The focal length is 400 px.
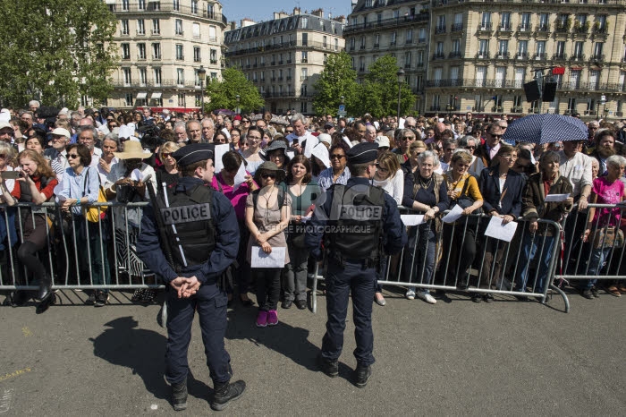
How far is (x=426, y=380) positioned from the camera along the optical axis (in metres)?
3.58

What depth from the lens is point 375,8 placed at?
193 ft

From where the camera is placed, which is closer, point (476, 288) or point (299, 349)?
point (299, 349)

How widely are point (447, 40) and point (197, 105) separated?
34.8 m

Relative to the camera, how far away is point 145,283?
521 cm

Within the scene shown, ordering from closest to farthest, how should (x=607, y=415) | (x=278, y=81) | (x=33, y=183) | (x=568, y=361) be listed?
(x=607, y=415), (x=568, y=361), (x=33, y=183), (x=278, y=81)

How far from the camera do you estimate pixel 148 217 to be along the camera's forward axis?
3068 millimetres

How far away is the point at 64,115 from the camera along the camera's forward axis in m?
9.51

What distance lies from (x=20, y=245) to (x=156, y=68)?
5601 centimetres

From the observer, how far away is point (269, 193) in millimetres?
4449

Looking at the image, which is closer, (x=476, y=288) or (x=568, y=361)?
(x=568, y=361)

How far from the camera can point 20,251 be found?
15.1 feet

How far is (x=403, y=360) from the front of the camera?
3.88 m

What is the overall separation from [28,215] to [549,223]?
21.0ft

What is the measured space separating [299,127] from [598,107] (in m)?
48.5

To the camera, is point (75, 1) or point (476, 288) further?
point (75, 1)

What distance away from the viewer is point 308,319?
4695 millimetres

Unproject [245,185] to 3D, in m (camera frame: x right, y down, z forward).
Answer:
(-0.81, -0.27, 4.83)

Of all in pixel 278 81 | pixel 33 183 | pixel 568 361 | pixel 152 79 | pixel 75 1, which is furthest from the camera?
pixel 278 81

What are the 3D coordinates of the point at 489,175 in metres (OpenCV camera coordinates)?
(2.35, -0.43, 5.34)

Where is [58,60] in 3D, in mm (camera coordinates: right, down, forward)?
(-15831, -9209, 25016)

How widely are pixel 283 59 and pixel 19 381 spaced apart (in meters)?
77.3

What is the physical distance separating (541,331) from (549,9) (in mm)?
54692
